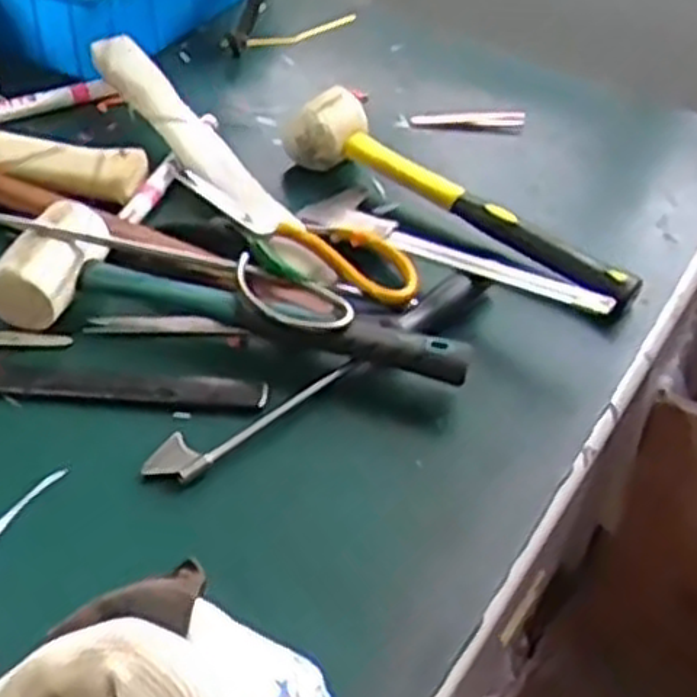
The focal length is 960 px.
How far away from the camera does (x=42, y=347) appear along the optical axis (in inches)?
22.60

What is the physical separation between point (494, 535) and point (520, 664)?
719mm

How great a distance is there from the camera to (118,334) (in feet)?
1.94

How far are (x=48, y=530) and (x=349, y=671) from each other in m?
0.17

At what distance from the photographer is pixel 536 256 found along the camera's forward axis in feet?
2.12

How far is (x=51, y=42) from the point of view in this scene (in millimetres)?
788

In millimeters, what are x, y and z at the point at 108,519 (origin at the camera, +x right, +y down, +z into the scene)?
(-122, 87, 498)

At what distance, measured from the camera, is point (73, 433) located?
0.54m

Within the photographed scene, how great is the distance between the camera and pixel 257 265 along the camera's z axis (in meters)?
0.60

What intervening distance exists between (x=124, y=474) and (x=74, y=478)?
0.083 feet

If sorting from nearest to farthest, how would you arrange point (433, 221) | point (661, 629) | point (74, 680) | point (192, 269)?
1. point (74, 680)
2. point (192, 269)
3. point (433, 221)
4. point (661, 629)

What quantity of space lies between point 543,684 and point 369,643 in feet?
3.00

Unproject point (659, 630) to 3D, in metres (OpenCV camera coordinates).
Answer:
(0.394, 0.357, 1.214)

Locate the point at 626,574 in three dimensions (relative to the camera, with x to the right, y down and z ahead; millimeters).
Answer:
(342, 278, 1179)

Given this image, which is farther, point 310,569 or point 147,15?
point 147,15

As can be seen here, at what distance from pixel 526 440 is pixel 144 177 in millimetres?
330

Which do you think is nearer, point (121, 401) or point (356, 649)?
point (356, 649)

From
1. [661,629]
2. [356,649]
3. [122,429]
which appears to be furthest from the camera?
[661,629]

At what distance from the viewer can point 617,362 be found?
24.28 inches

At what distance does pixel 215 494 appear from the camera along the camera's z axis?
20.13 inches

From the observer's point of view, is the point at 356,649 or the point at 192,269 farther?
the point at 192,269

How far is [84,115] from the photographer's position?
77.4 centimetres

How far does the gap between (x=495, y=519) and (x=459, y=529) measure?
2.0 cm
